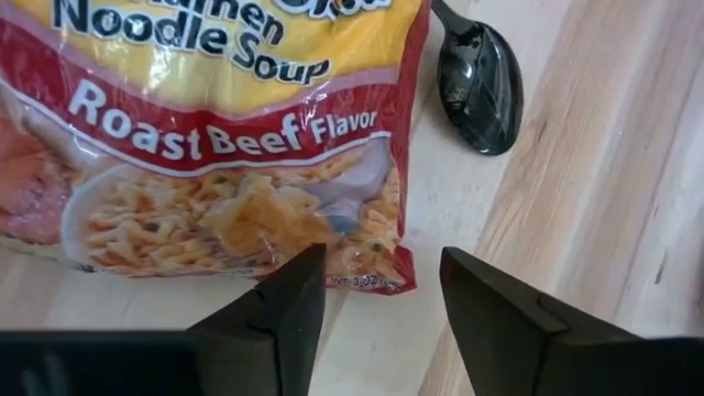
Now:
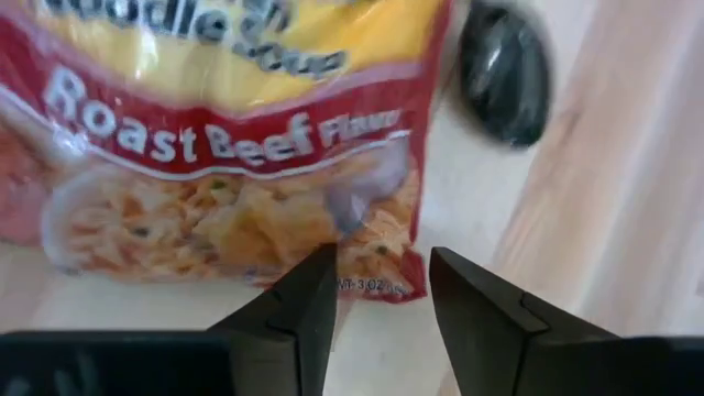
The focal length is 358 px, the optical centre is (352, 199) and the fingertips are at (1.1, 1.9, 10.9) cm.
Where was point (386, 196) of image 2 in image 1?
[375, 195]
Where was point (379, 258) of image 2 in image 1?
[374, 255]
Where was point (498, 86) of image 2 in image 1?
[474, 97]
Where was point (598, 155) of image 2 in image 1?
[564, 160]
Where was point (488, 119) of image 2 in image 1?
[465, 127]
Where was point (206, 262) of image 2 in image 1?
[210, 254]
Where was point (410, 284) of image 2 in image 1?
[402, 277]
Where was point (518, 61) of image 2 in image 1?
[492, 73]
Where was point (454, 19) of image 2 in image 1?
[433, 33]
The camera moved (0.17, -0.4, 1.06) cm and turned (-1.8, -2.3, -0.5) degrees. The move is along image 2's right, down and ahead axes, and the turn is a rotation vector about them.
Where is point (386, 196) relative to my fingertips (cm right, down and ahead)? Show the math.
Same point in image 1: (375, 195)
Lens distortion: small
Corrected for the turn = (375, 195) rotated by (1.8, 2.3, 0.5) degrees = (390, 184)
Shift in y = 184 - 196 = -12 px
Pixels from centre = 184 - 199 = -15 px
Depth = (focal length * move down - pixels from centre * move ahead) / shift = (358 * (-0.4) - (-15) * 1.06) / (-12) = (-143.2 - (-15.9)) / (-12) = -127.3 / (-12) = 10.6 cm
Right of the camera = (x - centre x) * depth / focal length = (386 - 352) * 10.6 / 358 = 1.0 cm
Down from the camera = (y - centre y) * depth / focal length = (196 - 199) * 10.6 / 358 = -0.1 cm
From the fingertips = (right, down, depth) - fingertips = (1.0, -0.1, 10.6) - (1.1, 1.9, 10.9) = (-0.1, -2.0, -0.3) cm
Would the fingertips close on that exact spot? no
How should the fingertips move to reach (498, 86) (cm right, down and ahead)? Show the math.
Same point in image 1: (474, 97)
Lens distortion: small
Corrected for the turn = (474, 97) rotated by (1.8, 2.3, 0.5) degrees = (492, 84)
Shift in x = 492 - 498 = -6 px, too small to triangulate
Depth: about 13.1 cm
Right of the camera = (x - centre x) * depth / focal length = (498 - 352) * 13.1 / 358 = 5.3 cm
Down from the camera = (y - centre y) * depth / focal length = (86 - 199) * 13.1 / 358 = -4.1 cm
From the fingertips = (right, down, depth) - fingertips = (5.3, -4.1, 13.1) - (1.1, 1.9, 10.9) = (4.2, -6.0, 2.2) cm
Would the fingertips close on that exact spot? no
